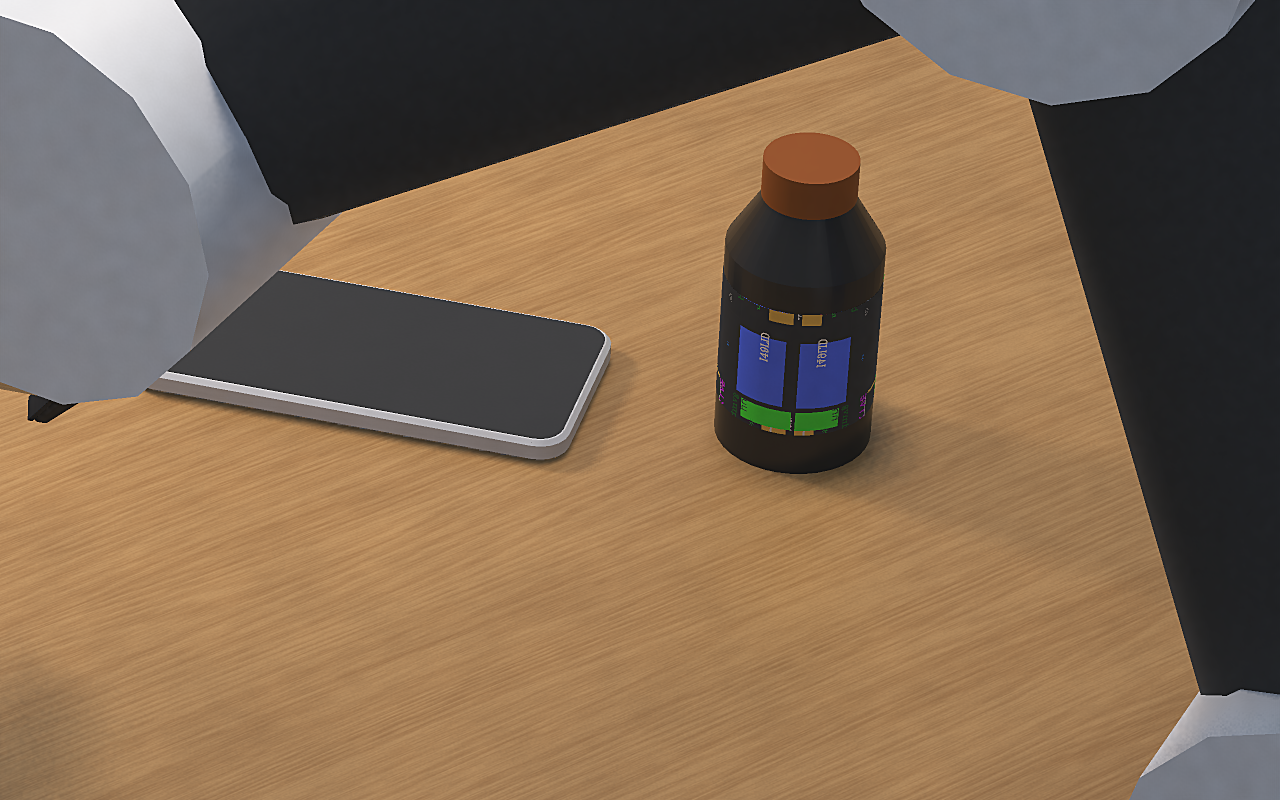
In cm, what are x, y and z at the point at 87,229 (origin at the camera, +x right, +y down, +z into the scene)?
(-13.1, -4.0, 109.7)

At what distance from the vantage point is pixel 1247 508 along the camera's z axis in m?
1.053

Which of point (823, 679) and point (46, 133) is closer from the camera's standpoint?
point (46, 133)

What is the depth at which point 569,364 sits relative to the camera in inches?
58.70

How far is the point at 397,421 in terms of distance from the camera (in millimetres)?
1464

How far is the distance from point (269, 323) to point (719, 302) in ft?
0.496

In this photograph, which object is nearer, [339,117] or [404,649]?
[339,117]

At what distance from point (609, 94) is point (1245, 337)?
0.156 metres

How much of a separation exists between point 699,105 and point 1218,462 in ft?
2.014

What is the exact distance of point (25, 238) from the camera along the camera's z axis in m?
1.108

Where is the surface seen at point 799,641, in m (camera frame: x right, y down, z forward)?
(0.048, 0.072, 1.390)

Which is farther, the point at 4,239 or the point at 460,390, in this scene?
the point at 460,390

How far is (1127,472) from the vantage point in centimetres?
146.9

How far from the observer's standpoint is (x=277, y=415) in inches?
58.09

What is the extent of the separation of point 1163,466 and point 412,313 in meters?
0.490

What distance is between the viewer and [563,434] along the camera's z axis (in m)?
1.460

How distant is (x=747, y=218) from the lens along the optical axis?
143.2 cm
